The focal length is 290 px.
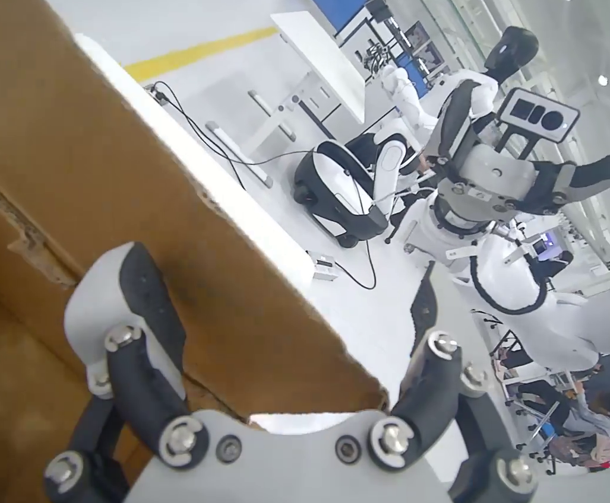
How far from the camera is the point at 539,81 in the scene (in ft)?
18.507

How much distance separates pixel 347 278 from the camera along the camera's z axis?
6.128 feet

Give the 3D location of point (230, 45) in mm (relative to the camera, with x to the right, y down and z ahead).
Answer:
(-616, -1719, 2259)

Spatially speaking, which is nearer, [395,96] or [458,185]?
[458,185]

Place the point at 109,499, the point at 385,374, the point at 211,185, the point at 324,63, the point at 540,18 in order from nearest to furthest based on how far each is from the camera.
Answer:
1. the point at 109,499
2. the point at 211,185
3. the point at 324,63
4. the point at 385,374
5. the point at 540,18

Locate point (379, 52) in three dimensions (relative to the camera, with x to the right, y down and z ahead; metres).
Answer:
(0.444, -1.195, 1.677)

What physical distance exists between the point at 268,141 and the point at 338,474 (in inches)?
82.33

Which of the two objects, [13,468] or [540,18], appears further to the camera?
[540,18]

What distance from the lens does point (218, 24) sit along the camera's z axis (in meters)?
2.266

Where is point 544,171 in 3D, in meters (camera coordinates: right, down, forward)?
(0.193, -0.064, 0.228)

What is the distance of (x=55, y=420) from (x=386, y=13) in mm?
5707

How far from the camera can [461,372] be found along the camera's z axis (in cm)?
8.2

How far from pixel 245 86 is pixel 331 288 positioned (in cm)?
166.6

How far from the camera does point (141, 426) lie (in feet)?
0.200

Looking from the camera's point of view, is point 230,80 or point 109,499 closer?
point 109,499

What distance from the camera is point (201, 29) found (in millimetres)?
2030

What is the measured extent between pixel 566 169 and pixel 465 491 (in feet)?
0.816

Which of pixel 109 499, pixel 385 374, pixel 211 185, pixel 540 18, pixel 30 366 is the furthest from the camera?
pixel 540 18

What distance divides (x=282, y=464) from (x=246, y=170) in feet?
5.434

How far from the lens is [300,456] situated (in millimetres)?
56

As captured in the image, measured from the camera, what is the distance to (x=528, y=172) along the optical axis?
0.781ft

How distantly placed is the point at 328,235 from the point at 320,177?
0.415 metres

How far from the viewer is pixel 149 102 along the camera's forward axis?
1.544 feet
